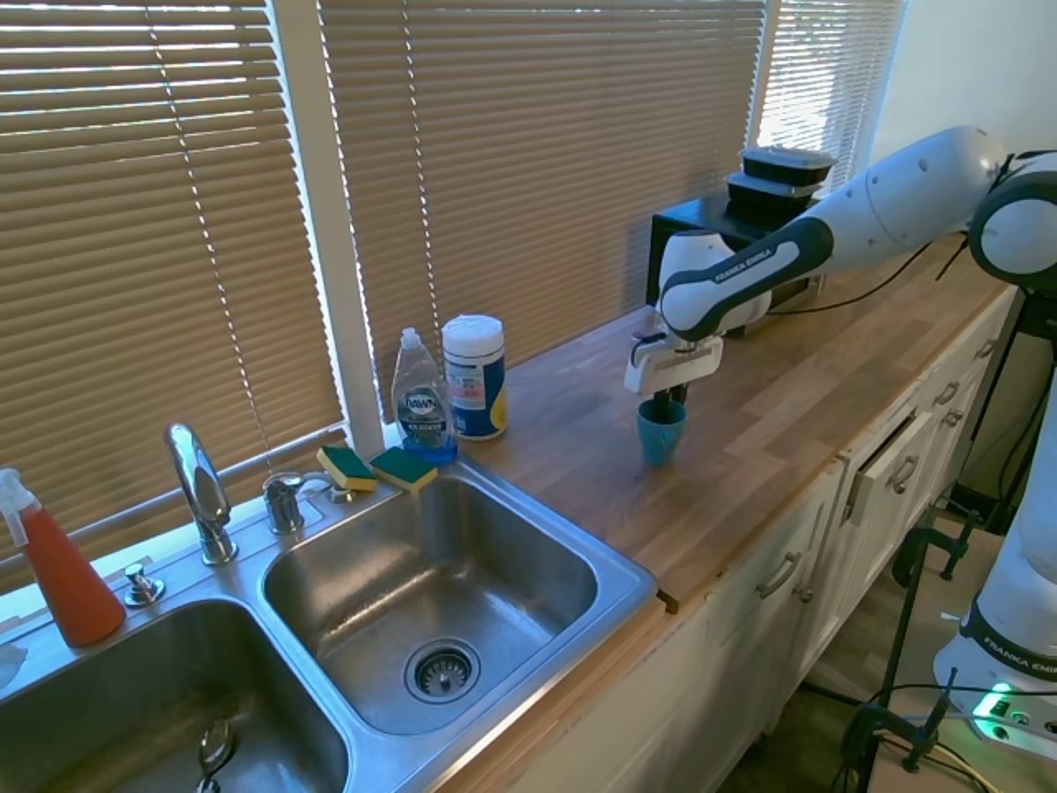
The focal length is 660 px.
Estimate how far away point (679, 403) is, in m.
1.138
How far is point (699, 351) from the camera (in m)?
1.105
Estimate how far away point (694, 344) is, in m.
1.048
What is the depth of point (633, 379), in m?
1.052
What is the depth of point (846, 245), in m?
0.765
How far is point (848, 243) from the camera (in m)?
0.764
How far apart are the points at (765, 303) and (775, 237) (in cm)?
17.1
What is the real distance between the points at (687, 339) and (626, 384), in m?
0.164
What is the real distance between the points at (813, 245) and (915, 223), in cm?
10.4
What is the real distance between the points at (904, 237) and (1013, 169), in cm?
11.2
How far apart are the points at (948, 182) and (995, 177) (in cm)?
4.1
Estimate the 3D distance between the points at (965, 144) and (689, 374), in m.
0.521
